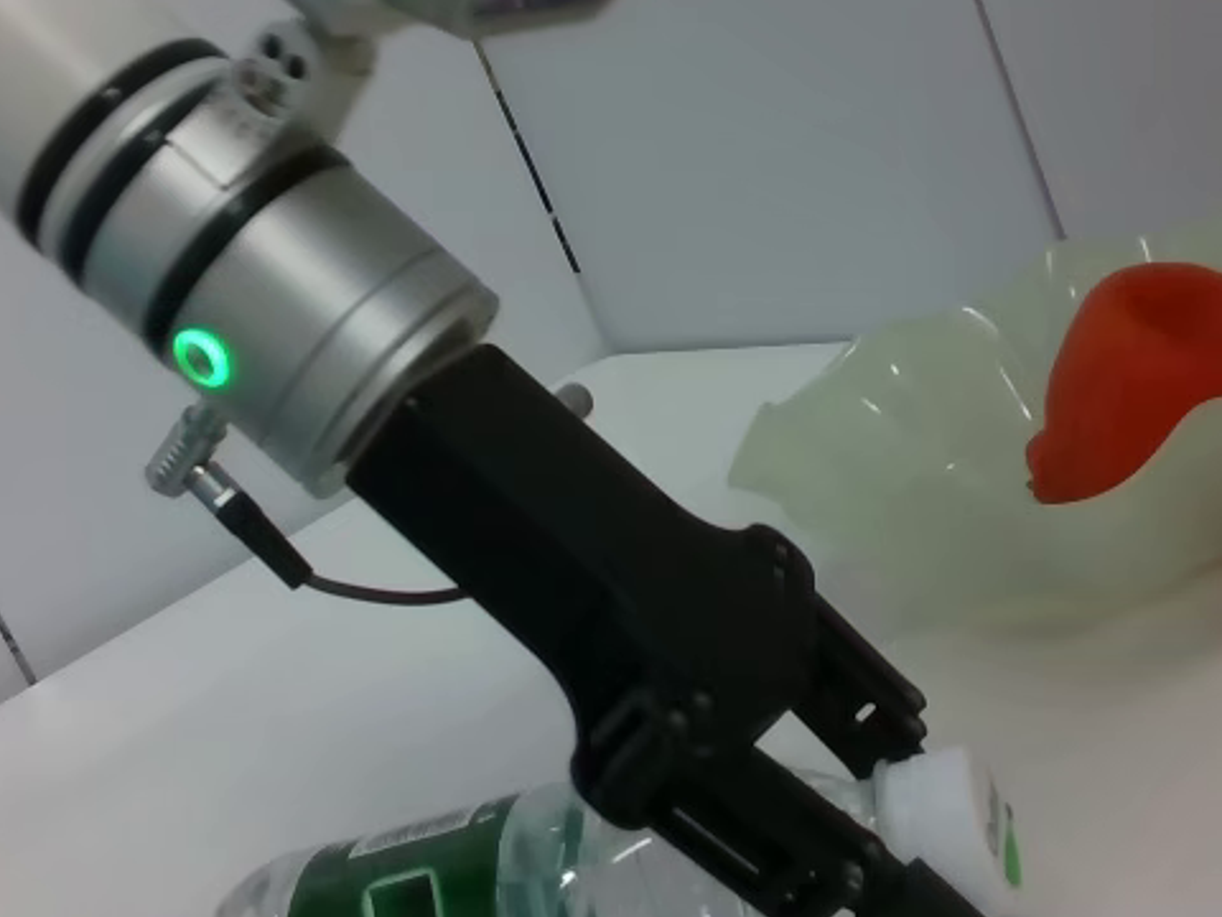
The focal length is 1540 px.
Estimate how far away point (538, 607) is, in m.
0.30
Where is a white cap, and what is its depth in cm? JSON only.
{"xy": [943, 808], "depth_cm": 31.3}
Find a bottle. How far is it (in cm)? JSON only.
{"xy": [518, 890], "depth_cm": 33.1}
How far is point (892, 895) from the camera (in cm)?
29.0
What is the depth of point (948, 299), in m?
0.72
